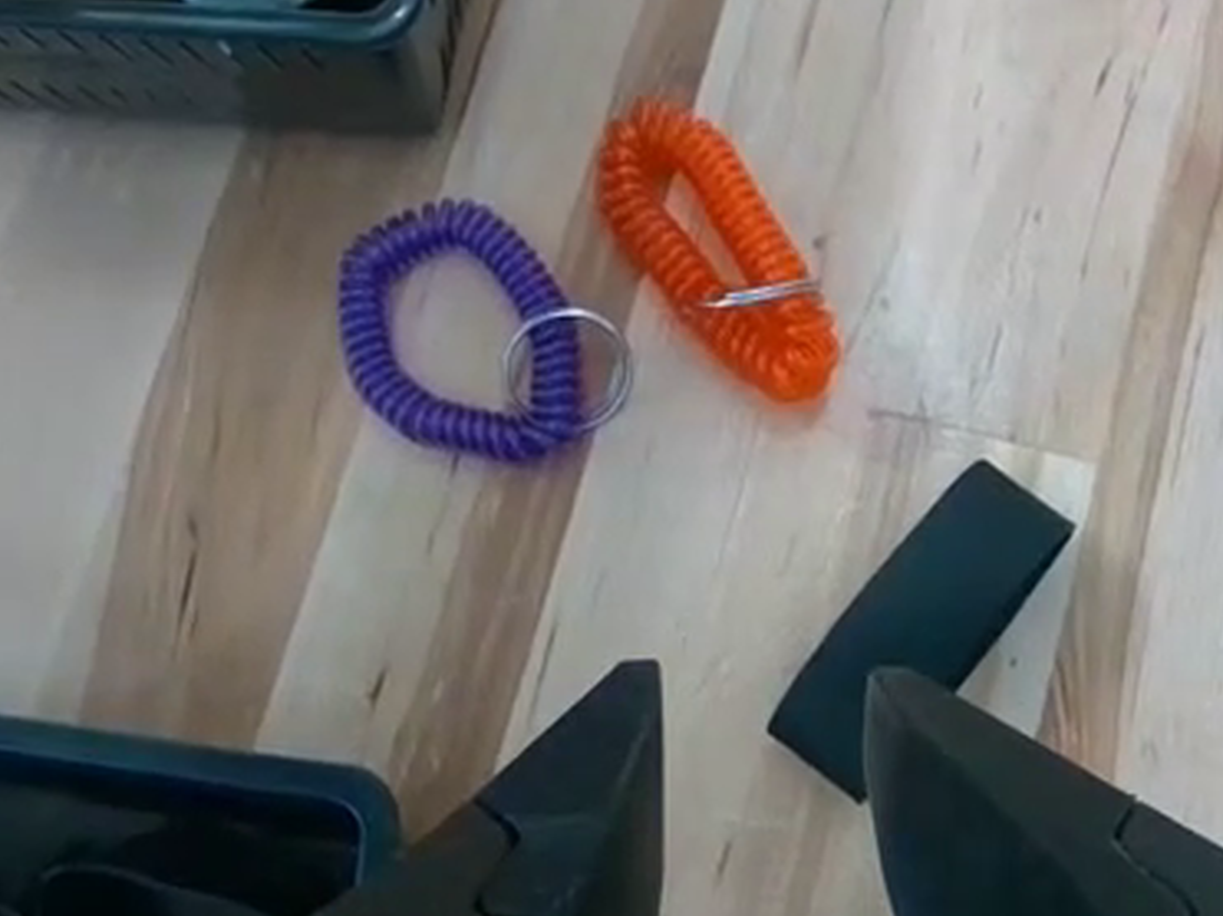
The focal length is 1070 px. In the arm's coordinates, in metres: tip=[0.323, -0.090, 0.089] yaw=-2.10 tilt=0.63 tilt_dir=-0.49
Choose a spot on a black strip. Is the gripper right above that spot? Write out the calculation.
Black strip: pixel (924, 624)
Where the gripper would land: (732, 776)
Gap right in the image ~ 0.032 m
Gap up in the image ~ 0.023 m
Image right, in the arm's axes = (cos(yaw), sin(yaw)) = (cos(-2.10), sin(-2.10)) = (-0.505, -0.863)
Image up, in the arm's axes = (-sin(yaw), cos(yaw)) = (0.863, -0.505)
Move = gap right * image right + gap up * image up = 0.032 * (-0.505, -0.863) + 0.023 * (0.863, -0.505) = (0.004, -0.039) m
Target = tip + move = (0.323, -0.090) + (0.004, -0.039) = (0.327, -0.129) m
Length of the move = sqrt(0.004**2 + (-0.039)**2) = 0.039 m
Lined up (within 0.02 m)? 0.039 >= 0.02, so no
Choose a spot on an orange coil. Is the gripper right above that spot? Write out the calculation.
Orange coil: pixel (713, 248)
Where the gripper would land: (732, 776)
Gap right in the image ~ -0.002 m
Gap up in the image ~ 0.095 m
Image right, in the arm's axes = (cos(yaw), sin(yaw)) = (cos(-2.10), sin(-2.10)) = (-0.505, -0.863)
Image up, in the arm's axes = (-sin(yaw), cos(yaw)) = (0.863, -0.505)
Move = gap right * image right + gap up * image up = -0.002 * (-0.505, -0.863) + 0.095 * (0.863, -0.505) = (0.083, -0.046) m
Target = tip + move = (0.323, -0.090) + (0.083, -0.046) = (0.406, -0.136) m
Length of the move = sqrt(0.083**2 + (-0.046)**2) = 0.095 m
Lined up (within 0.02 m)? 0.095 >= 0.02, so no
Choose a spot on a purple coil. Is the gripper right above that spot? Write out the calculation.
Purple coil: pixel (463, 334)
Where the gripper would land: (732, 776)
Gap right in the image ~ -0.049 m
Gap up in the image ~ 0.082 m
Image right, in the arm's axes = (cos(yaw), sin(yaw)) = (cos(-2.10), sin(-2.10)) = (-0.505, -0.863)
Image up, in the arm's axes = (-sin(yaw), cos(yaw)) = (0.863, -0.505)
Move = gap right * image right + gap up * image up = -0.049 * (-0.505, -0.863) + 0.082 * (0.863, -0.505) = (0.096, 0.001) m
Target = tip + move = (0.323, -0.090) + (0.096, 0.001) = (0.419, -0.089) m
Length of the move = sqrt(0.096**2 + 0.001**2) = 0.096 m
Lined up (within 0.02 m)? 0.096 >= 0.02, so no
